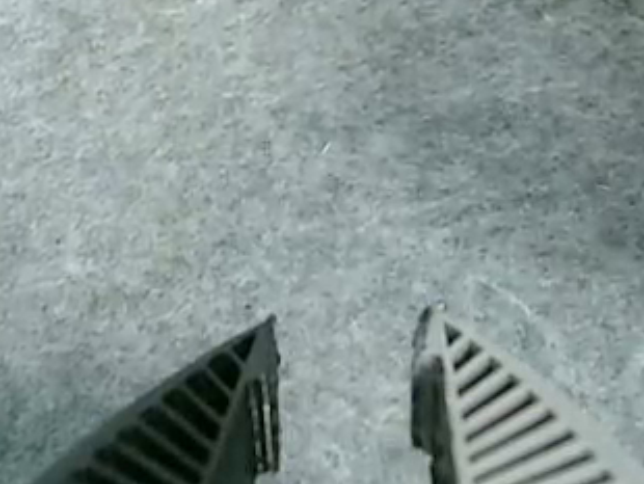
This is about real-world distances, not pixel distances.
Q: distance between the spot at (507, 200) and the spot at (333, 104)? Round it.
Around 5 cm.
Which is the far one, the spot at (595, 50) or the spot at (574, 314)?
The spot at (595, 50), it's more distant.
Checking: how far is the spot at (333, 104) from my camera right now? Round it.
Maybe 23 cm.
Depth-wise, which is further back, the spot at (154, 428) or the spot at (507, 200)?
That's the spot at (507, 200).
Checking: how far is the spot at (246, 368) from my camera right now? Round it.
Its depth is about 12 cm.
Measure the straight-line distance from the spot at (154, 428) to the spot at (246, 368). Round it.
I'd say 2 cm.
